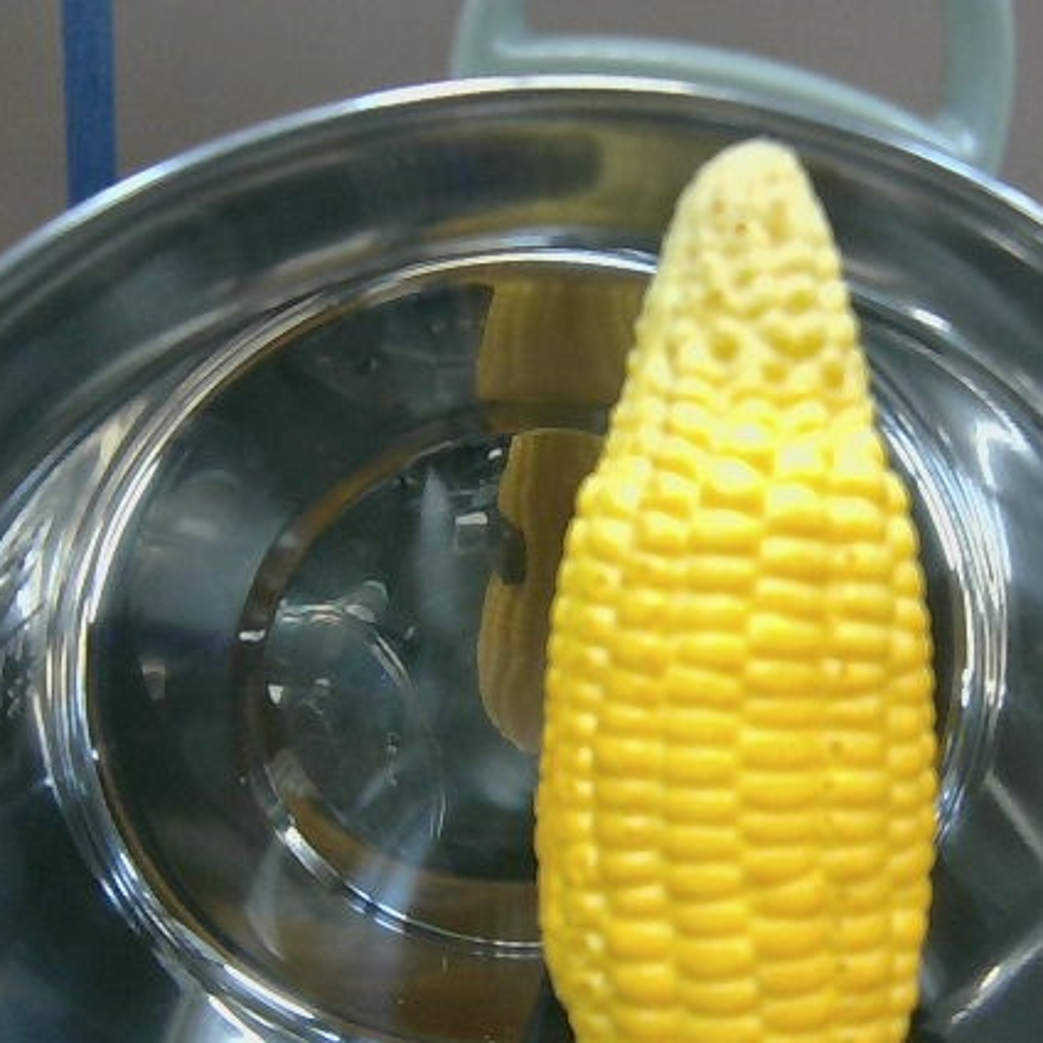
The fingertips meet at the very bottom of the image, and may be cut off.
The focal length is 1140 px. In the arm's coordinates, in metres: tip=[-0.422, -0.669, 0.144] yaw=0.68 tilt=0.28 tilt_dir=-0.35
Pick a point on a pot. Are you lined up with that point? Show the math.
Pot: at (183, 798)
Where the gripper would land: (591, 635)
Offset right in the image ≈ -0.095 m
Offset up in the image ≈ -0.017 m
Image right, in the arm's axes = (cos(yaw), sin(yaw)) = (cos(0.68), sin(0.68)) = (0.778, 0.629)
Image up, in the arm's axes = (-sin(yaw), cos(yaw)) = (-0.629, 0.778)
Move = offset right × image right + offset up × image up = -0.095 × (0.778, 0.629) + (-0.017) × (-0.629, 0.778) = (-0.063, -0.073) m
Goal = tip + move = (-0.422, -0.669) + (-0.063, -0.073) = (-0.485, -0.742) m
Distance to move = √((-0.063)² + (-0.073)²) = 0.096 m
Lined up (within 0.02 m)? 0.096 ≥ 0.02, so no
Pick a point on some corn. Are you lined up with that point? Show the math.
Corn: at (734, 805)
Where the gripper would land: (591, 635)
Offset right in the image ≈ -0.006 m (as if seen from straight overhead; perspective puts the point's pixel right of the landing spot)
Offset up in the image ≈ 0.051 m (as if seen from straight overhead; perspective puts the point's pixel below the landing spot)
Image right, in the arm's axes = (cos(yaw), sin(yaw)) = (cos(0.68), sin(0.68)) = (0.778, 0.629)
Image up, in the arm's axes = (-sin(yaw), cos(yaw)) = (-0.629, 0.778)
Move = offset right × image right + offset up × image up = -0.006 × (0.778, 0.629) + 0.051 × (-0.629, 0.778) = (-0.037, 0.036) m
Goal = tip + move = (-0.422, -0.669) + (-0.037, 0.036) = (-0.459, -0.633) m
Distance to move = √((-0.037)² + 0.036²) = 0.052 m
Lined up (within 0.02 m)? 0.052 ≥ 0.02, so no
